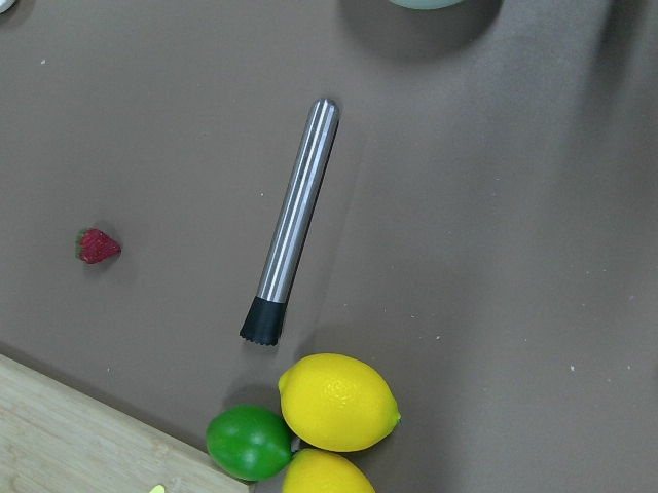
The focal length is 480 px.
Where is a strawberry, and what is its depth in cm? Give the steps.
Location: (95, 245)
Edge pixels: (98, 229), (98, 261)
Apparent span = 261 - 229 = 32 px
Physical span ≈ 2.9 cm
Depth = focal length × physical span / apparent span = 480 × 2.9 / 32 = 43.5 cm
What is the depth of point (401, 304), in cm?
38.0
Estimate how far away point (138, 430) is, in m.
0.413
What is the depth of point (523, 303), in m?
0.358
